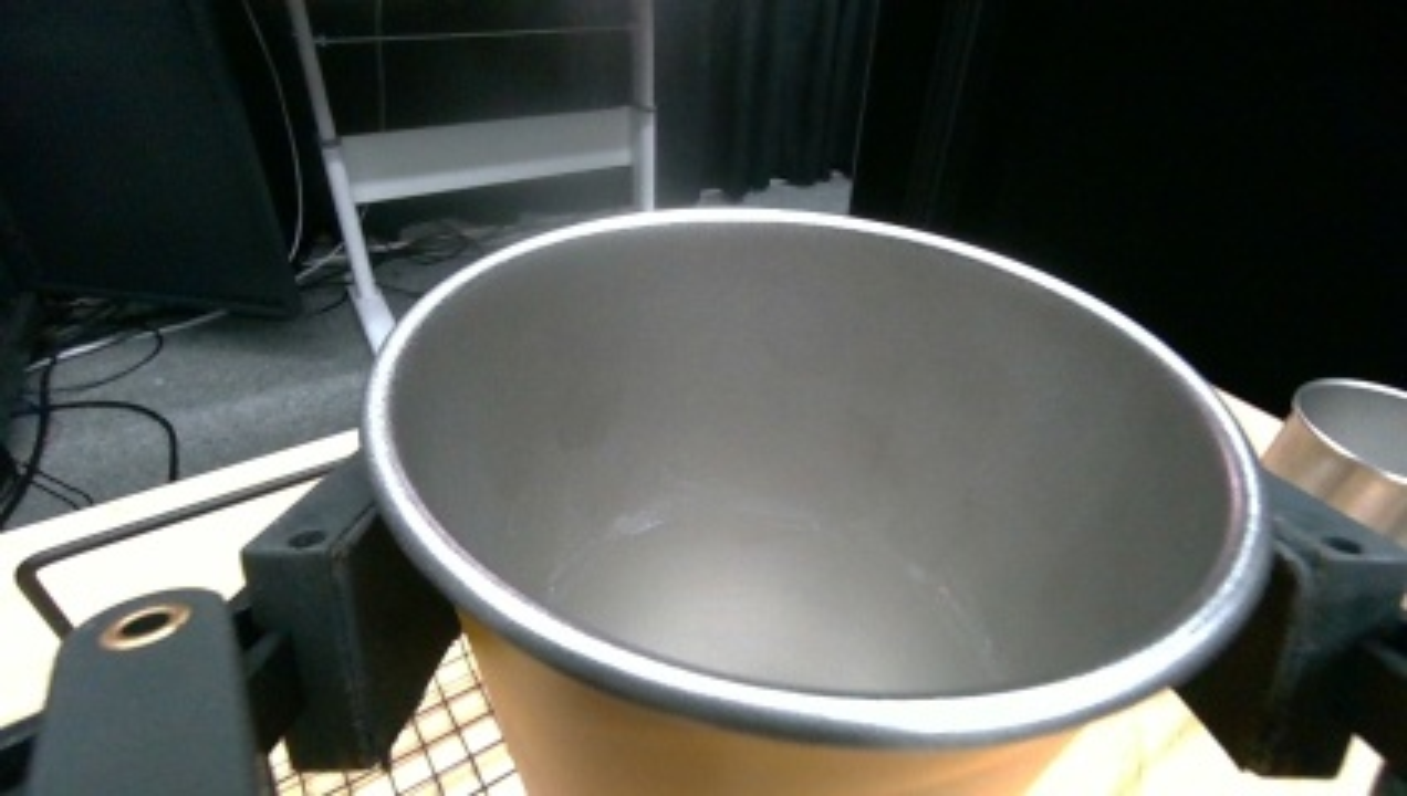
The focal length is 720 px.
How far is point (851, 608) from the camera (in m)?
0.130
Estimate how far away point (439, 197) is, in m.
2.013
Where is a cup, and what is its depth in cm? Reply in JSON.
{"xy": [814, 499], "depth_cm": 13.9}
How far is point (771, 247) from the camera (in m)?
0.120
